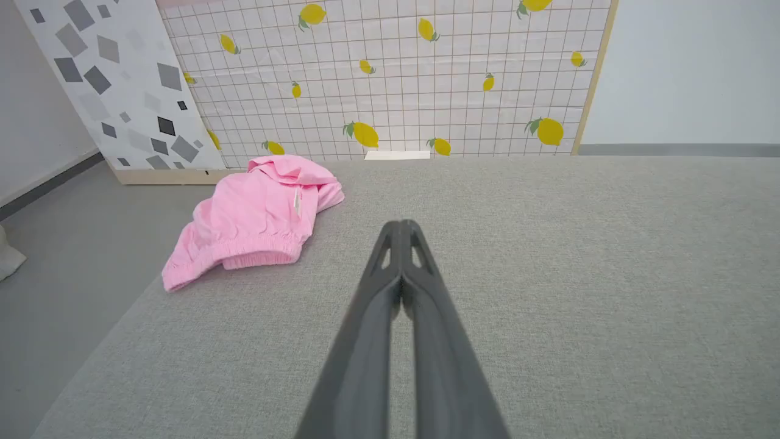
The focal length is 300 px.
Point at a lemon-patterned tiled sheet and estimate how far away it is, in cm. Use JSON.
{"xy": [329, 80], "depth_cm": 90.3}
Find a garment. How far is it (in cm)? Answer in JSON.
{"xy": [247, 230], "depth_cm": 29.8}
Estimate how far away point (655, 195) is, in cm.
35.0
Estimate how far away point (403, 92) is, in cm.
90.1
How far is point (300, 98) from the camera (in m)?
0.95
